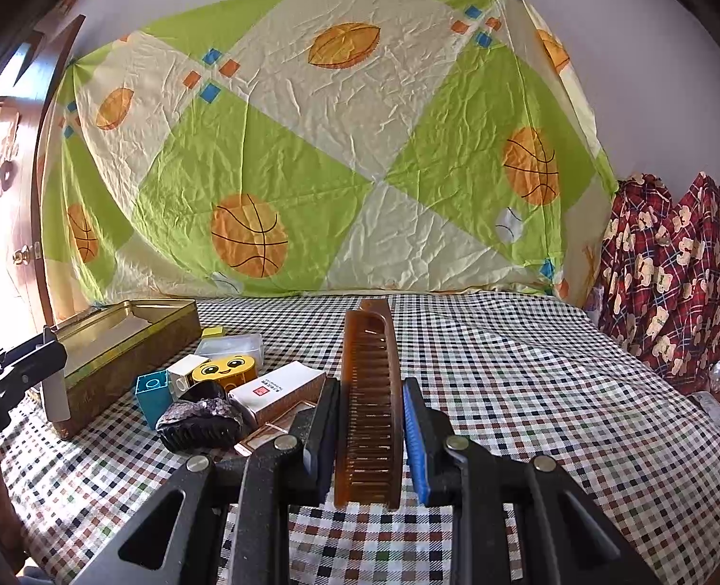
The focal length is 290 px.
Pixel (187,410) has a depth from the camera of 0.18 meters.
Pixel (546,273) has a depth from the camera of 0.50 meters.
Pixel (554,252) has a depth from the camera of 0.48 meters.
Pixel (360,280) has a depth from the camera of 0.53 meters.
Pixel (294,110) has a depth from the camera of 0.45 meters.
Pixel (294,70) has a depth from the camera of 0.43 meters.
